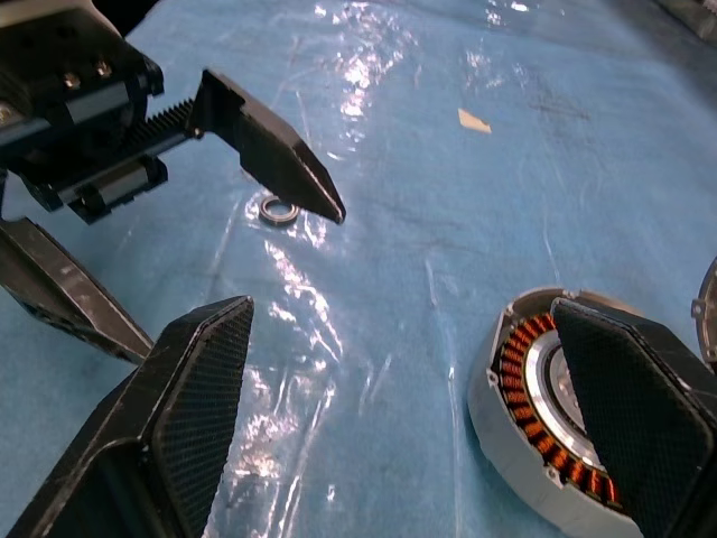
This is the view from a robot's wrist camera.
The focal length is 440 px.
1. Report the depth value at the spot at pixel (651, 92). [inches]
I'd say 17.8 inches.
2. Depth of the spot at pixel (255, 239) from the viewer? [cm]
Looks like 22.0 centimetres.
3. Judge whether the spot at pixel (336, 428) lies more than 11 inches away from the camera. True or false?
False.
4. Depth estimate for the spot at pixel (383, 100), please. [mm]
It's 343 millimetres away.
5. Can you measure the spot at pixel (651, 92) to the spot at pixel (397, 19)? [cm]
Best guess: 27.5 centimetres.
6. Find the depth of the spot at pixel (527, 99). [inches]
Looks like 15.3 inches.
